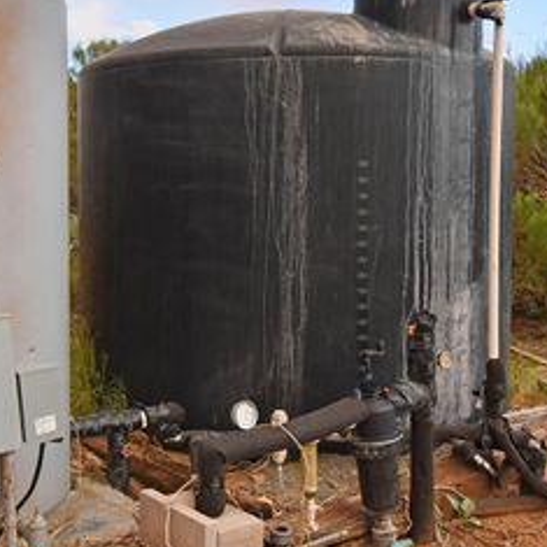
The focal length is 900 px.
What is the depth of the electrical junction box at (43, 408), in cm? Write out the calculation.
Opposite edges: (38, 363), (45, 443)
True size ~ 27.0 cm
Size in the image = sqrt((45 - 38)**2 + (443 - 363)**2) = 80 px
Depth = focal length * true size / size in the image = 900 * 27.0 / 80 = 303.8 cm
